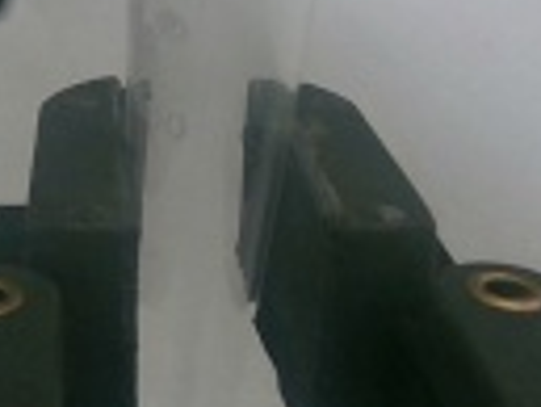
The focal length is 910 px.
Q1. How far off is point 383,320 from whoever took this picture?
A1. about 3.2in

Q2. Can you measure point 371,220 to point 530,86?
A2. about 6.6in

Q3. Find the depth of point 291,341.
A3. about 3.3in

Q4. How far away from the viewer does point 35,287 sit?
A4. about 2.8in

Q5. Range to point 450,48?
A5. about 9.5in

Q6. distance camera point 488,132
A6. about 8.8in

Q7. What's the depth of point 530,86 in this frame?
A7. about 9.2in

